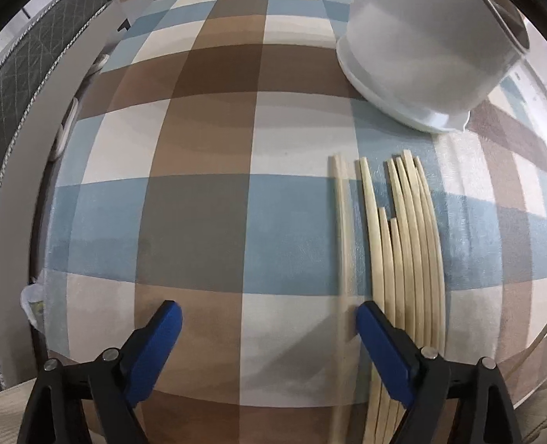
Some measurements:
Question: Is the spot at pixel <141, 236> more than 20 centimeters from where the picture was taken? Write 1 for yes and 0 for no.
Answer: 0

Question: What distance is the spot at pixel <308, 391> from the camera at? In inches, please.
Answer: 4.0 inches

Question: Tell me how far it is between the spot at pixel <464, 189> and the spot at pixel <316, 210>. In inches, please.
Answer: 4.5 inches

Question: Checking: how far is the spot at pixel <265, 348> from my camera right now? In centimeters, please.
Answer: 10.8 centimeters

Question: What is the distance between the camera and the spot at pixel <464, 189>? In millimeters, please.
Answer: 129 millimeters

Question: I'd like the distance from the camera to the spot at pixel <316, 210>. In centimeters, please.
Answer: 12.4 centimeters

